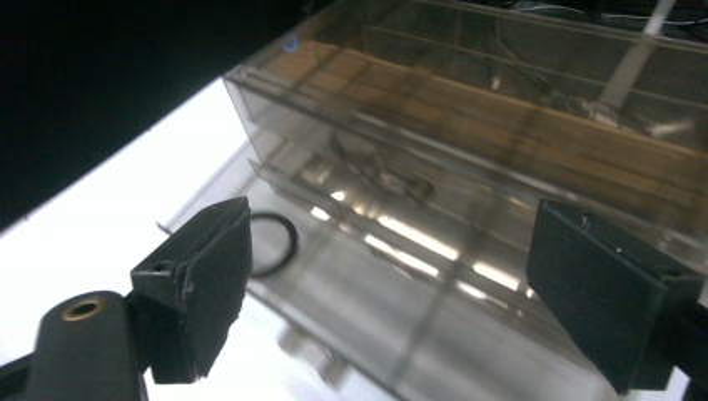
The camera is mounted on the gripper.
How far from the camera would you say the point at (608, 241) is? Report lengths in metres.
0.073 m, roughly.
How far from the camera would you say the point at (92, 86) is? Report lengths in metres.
1.151 m, roughly.
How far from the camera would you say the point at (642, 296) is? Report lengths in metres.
0.063 m, roughly.
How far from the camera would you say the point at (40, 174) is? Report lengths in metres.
1.145 m, roughly.
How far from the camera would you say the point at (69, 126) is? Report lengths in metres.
1.148 m, roughly.
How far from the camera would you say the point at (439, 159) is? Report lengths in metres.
0.148 m, roughly.
